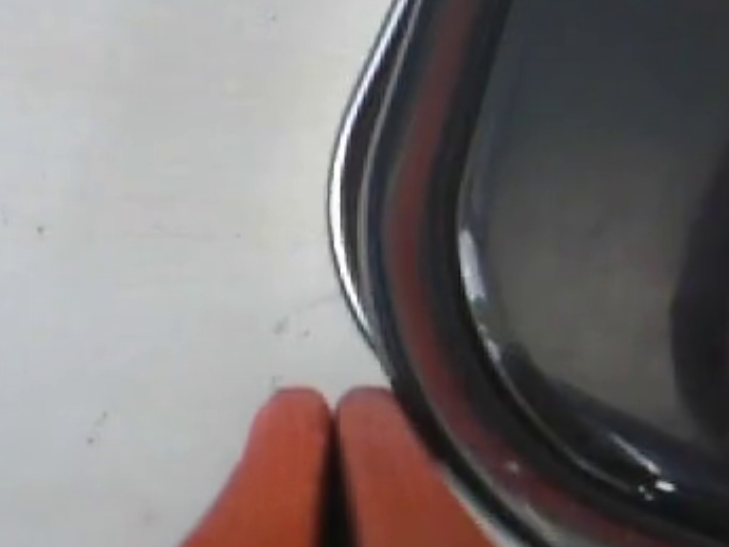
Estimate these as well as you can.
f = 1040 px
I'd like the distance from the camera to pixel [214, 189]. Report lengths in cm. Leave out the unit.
21.6
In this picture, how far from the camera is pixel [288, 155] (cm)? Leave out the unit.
21.9
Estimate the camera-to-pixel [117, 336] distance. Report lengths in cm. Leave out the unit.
21.2
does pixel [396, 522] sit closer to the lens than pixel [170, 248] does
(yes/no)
yes
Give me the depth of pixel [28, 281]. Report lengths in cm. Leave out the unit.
20.9
